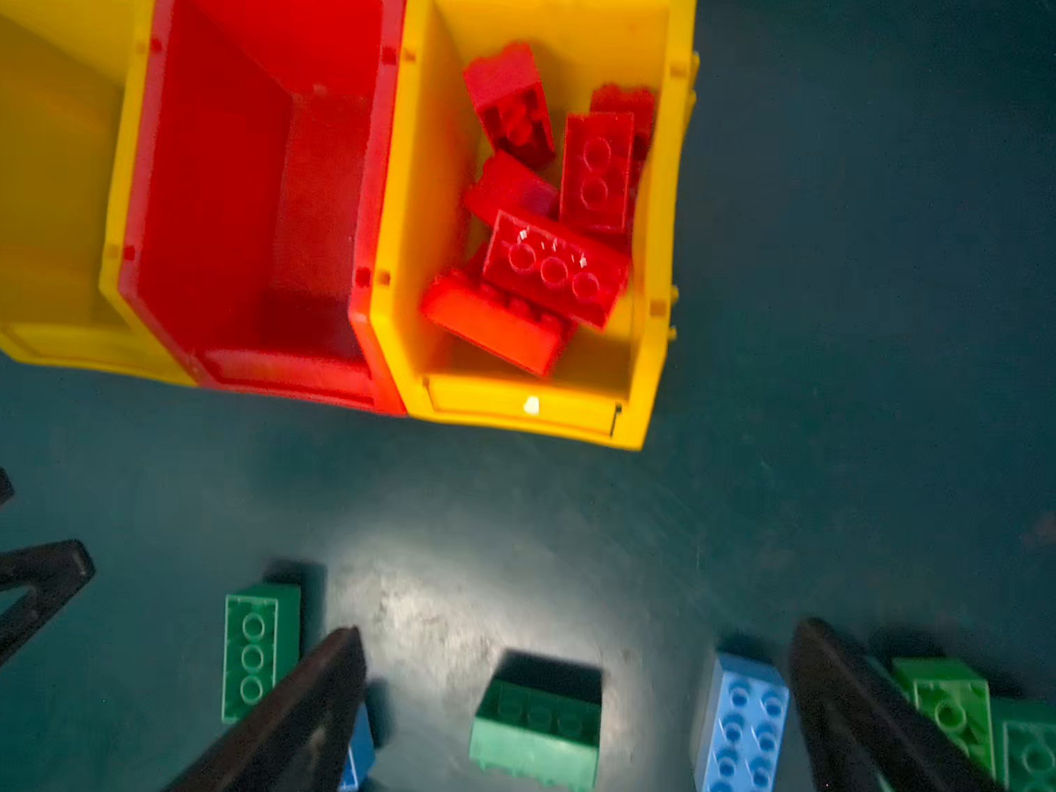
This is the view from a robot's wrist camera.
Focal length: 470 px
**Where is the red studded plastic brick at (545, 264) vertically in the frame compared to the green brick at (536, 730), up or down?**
up

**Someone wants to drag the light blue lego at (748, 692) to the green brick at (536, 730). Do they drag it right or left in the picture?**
left

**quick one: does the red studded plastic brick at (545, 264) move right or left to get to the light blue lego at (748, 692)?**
right

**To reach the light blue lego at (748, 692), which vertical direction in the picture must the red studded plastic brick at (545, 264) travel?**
down

